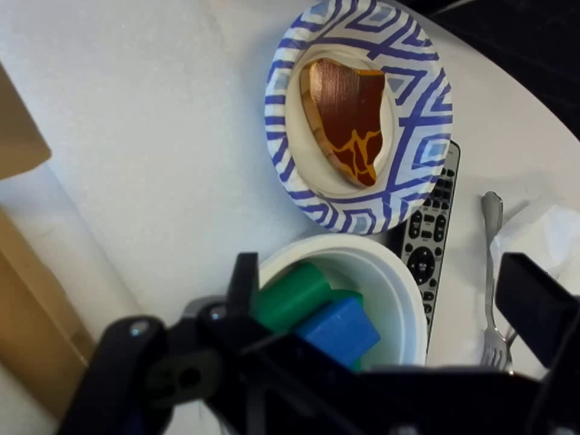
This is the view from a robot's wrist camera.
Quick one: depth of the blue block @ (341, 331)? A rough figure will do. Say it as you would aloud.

Twenty-six centimetres.

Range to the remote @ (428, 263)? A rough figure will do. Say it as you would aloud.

Thirty-five centimetres.

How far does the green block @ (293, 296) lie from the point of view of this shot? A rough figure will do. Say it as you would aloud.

Twenty-seven centimetres.

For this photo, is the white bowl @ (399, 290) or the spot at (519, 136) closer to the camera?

The white bowl @ (399, 290).

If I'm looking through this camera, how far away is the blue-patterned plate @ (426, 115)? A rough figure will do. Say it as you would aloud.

Thirty-three centimetres.

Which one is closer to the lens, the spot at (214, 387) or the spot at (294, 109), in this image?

The spot at (214, 387).

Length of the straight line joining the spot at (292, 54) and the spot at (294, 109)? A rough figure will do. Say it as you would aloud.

Five centimetres.

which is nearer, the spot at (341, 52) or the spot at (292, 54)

The spot at (292, 54).

